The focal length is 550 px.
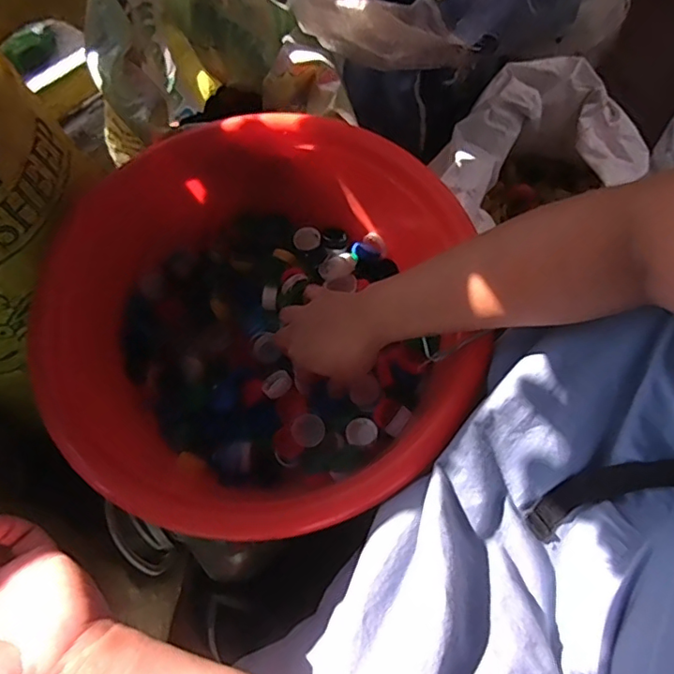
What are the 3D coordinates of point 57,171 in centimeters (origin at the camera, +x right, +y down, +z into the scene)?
(-25.8, -15.3, 50.5)

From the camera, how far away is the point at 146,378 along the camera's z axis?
1.814 feet

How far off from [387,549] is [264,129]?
40.4cm

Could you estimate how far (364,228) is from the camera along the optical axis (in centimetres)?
60.9

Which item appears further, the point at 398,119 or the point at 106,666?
the point at 398,119

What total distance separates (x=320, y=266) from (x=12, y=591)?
0.40 m

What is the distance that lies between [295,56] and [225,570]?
0.57 meters

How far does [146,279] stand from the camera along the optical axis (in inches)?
23.00

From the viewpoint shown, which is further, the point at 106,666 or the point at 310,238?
the point at 310,238

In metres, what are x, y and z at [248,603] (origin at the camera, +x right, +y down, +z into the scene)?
(-0.107, 0.322, 0.662)

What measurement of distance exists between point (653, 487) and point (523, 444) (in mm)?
101

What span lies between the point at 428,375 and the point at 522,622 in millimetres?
223

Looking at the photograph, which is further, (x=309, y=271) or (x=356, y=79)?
(x=356, y=79)

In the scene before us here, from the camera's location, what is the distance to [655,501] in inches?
15.95

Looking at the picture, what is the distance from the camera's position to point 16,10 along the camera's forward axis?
64.3cm

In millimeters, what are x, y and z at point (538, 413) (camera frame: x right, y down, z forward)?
(148, 56, 402)

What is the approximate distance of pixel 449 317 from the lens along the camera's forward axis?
39.5cm

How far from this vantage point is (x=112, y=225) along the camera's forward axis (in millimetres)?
554

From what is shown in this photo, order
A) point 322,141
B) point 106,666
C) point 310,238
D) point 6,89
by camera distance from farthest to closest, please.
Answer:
point 310,238
point 322,141
point 6,89
point 106,666

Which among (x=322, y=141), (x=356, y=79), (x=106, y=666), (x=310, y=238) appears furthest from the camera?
(x=356, y=79)

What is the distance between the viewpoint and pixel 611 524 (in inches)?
16.22

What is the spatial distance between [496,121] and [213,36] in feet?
1.22

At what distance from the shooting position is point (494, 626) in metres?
0.35
